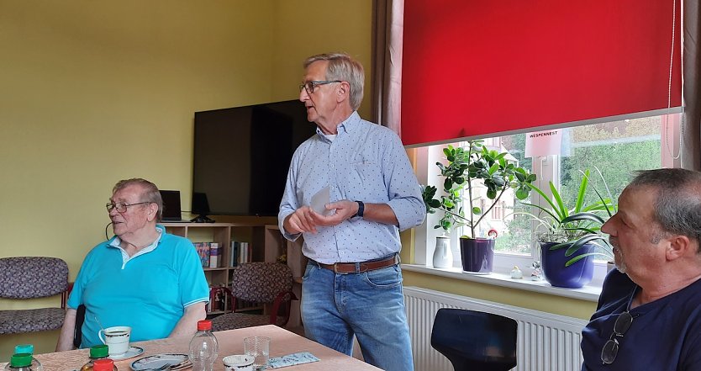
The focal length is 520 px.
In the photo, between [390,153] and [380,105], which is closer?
[390,153]

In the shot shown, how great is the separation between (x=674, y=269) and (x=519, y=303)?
4.52 feet

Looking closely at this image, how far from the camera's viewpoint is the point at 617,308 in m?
1.38

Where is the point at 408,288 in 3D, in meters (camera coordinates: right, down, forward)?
(0.34, 0.60, 3.08)

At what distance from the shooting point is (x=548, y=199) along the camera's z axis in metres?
2.44

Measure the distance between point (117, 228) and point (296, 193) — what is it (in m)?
0.76

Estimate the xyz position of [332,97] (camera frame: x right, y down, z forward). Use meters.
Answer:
(-0.07, -0.35, 2.06)

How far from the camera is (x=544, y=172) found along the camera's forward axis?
2.69 metres

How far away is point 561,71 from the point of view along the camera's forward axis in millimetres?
2355

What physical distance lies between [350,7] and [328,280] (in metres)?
2.52

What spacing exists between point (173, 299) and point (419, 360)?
4.98 ft

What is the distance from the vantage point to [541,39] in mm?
2451

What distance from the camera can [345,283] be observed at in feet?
6.29

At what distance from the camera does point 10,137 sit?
12.5 ft

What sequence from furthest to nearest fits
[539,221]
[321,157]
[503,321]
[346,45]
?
1. [346,45]
2. [539,221]
3. [321,157]
4. [503,321]

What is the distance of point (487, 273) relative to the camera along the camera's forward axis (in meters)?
2.79

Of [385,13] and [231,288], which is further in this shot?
[231,288]

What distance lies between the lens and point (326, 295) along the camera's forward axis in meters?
1.95

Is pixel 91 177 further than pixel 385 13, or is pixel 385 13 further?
pixel 91 177

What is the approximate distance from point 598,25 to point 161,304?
215 cm

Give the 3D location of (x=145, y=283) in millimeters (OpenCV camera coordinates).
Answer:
(-811, 390, 2076)

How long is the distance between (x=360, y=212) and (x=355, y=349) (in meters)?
1.61

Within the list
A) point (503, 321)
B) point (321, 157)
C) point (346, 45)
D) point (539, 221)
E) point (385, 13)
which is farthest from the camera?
point (346, 45)
